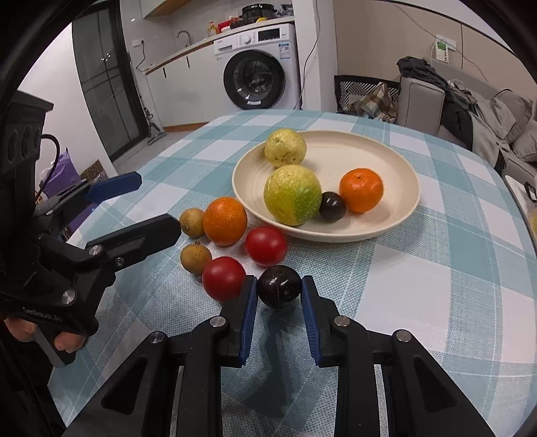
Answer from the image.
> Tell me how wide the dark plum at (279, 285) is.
0.026 meters
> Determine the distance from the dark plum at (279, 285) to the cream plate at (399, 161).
0.201 meters
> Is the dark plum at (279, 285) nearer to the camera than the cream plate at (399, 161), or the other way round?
the dark plum
